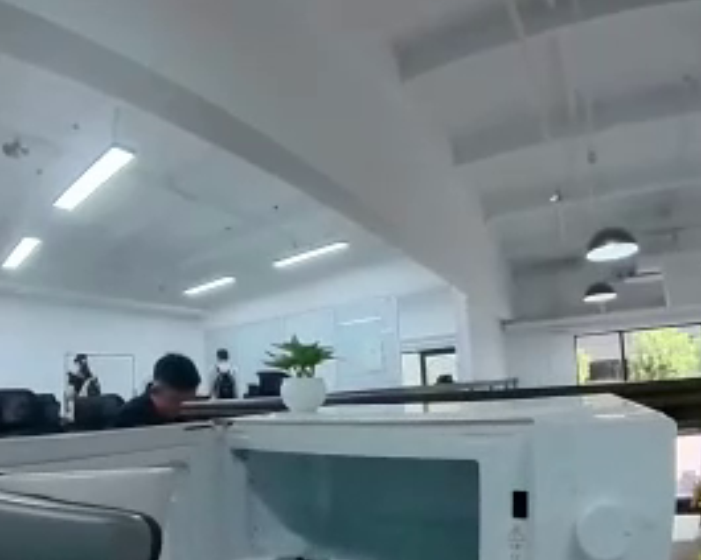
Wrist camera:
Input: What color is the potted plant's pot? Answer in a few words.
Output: The pot is white
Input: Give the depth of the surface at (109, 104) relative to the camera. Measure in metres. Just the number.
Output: 3.0
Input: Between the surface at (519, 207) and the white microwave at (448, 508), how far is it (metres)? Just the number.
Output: 4.9
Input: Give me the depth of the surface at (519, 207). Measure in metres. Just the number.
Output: 4.9
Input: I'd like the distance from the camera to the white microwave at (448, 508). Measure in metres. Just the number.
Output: 0.5
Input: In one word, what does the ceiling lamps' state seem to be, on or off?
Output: On
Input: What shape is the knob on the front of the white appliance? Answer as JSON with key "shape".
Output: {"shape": "round"}
